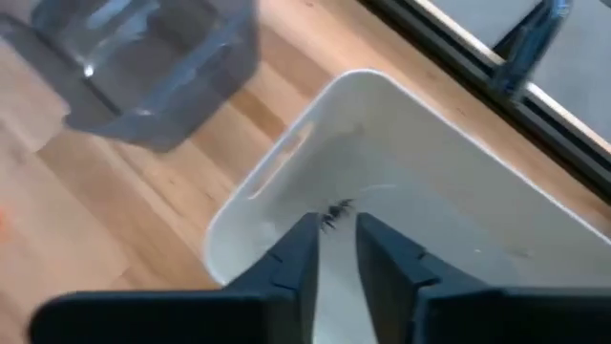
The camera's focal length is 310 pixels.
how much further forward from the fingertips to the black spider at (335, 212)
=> 11.4 cm
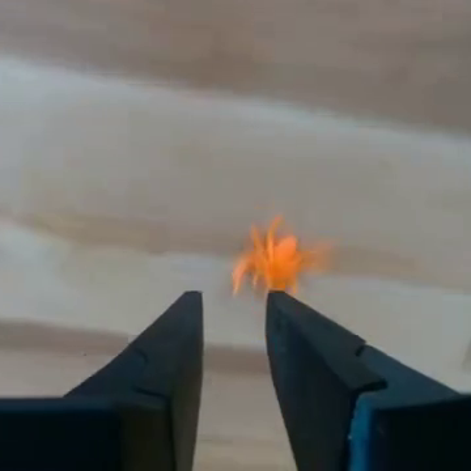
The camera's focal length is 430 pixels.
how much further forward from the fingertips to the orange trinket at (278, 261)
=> 4.3 cm
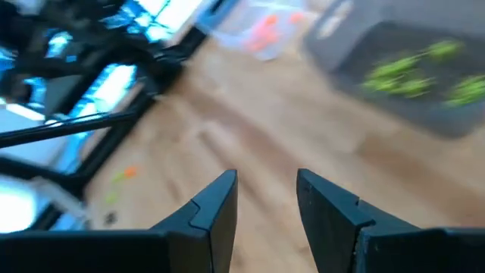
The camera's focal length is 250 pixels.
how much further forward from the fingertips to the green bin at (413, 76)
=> 20.2 cm
